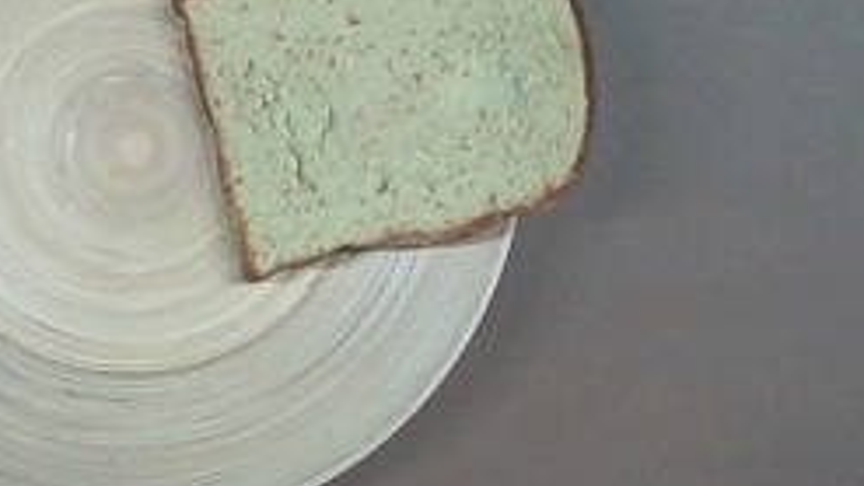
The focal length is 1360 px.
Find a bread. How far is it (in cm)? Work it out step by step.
Location: (393, 85)
Opposite edges: (216, 134), (589, 53)
Apparent size = sqrt((589 - 216)**2 + (134 - 53)**2) = 382 px
Actual size ~ 14.0 cm
Distance = focal length * actual size / apparent size = 1360 * 14.0 / 382 = 49.8 cm
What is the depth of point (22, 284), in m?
0.546
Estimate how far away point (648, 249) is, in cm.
55.4
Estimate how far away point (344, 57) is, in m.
0.498
